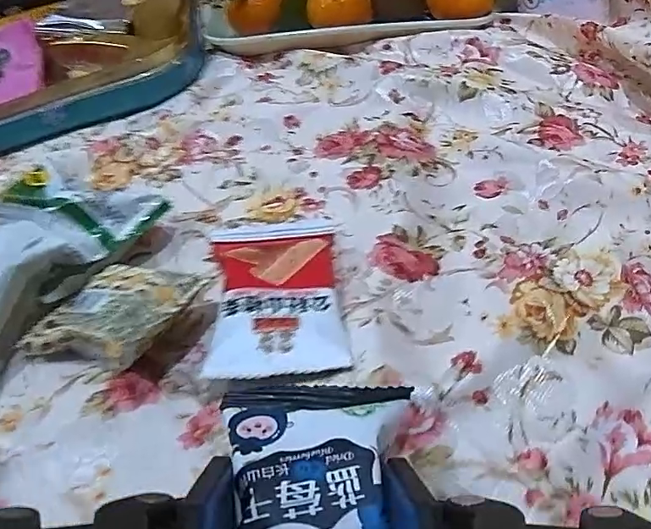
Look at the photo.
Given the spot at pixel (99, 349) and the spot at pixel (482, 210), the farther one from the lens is the spot at pixel (482, 210).
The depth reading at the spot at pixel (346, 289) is 22.8 cm.
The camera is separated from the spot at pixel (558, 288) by 21.8 cm.
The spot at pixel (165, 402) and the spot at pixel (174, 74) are 22.1 cm apart.
